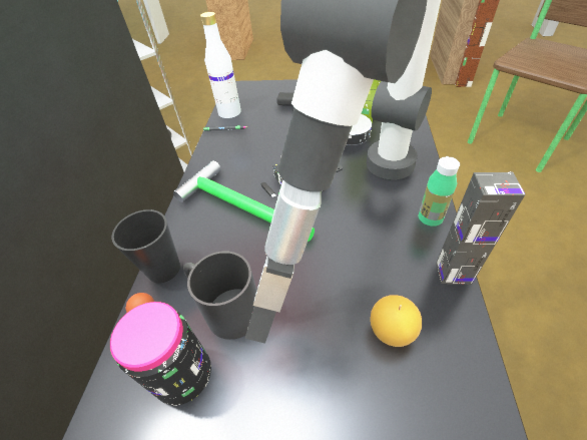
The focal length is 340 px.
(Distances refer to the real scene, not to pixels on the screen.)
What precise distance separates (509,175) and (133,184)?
0.928 m

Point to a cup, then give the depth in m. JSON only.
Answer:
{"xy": [153, 255], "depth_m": 0.499}

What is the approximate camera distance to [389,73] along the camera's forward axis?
239 mm

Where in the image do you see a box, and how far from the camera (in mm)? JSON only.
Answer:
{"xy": [478, 226], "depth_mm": 424}

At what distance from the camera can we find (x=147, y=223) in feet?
1.780

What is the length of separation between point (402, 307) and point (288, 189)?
0.798 feet

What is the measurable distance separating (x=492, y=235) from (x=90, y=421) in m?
0.556

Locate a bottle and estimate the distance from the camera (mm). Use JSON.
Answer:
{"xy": [219, 70], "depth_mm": 798}

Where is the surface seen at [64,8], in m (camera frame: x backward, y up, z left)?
(-0.728, 0.446, 0.484)

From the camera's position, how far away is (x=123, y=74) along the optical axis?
3.072 feet

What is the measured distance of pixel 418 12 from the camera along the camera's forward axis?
244mm

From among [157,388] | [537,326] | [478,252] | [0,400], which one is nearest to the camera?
[157,388]

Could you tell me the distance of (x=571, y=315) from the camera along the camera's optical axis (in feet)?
4.173

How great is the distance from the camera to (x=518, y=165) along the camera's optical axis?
184.2 centimetres

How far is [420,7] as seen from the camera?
24.4cm

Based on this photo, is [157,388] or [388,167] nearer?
[157,388]

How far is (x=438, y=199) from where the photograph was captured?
557 millimetres

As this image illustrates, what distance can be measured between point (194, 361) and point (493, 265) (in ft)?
4.630

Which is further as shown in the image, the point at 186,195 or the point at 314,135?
the point at 186,195

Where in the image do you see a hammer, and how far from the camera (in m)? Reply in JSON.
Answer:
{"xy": [223, 193], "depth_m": 0.661}

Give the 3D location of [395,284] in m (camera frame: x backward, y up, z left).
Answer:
(-0.530, -0.099, -0.157)
